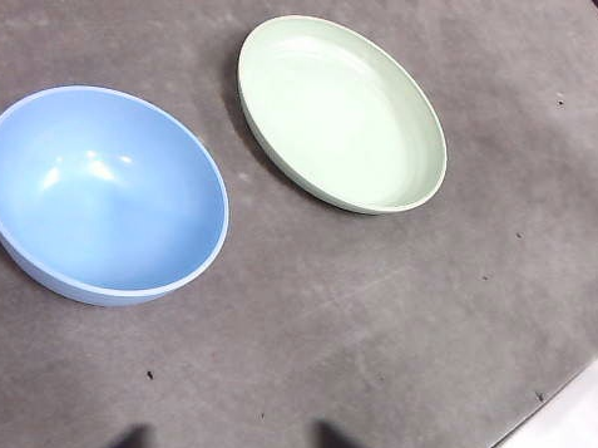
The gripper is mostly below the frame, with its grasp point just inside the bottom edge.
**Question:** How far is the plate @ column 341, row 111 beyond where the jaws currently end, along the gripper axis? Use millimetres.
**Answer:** 427

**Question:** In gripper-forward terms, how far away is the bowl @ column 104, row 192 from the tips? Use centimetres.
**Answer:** 25.8

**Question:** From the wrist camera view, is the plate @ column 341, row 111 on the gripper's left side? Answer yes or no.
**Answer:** No

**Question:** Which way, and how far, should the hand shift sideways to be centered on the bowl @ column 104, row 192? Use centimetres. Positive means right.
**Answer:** -8.3

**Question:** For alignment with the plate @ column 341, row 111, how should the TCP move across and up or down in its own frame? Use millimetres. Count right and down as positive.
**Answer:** 94, -52

